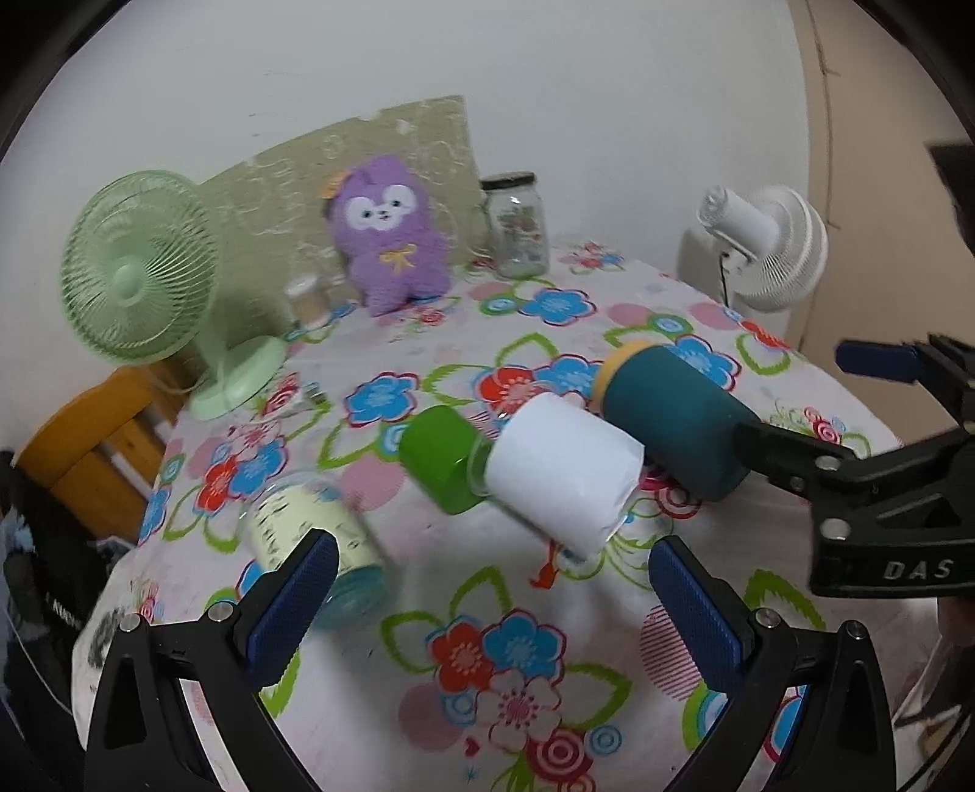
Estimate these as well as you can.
Question: Looking at the picture, what's the actual width of the green cup near (442,452) (cm)? Number only.
Answer: 6.2

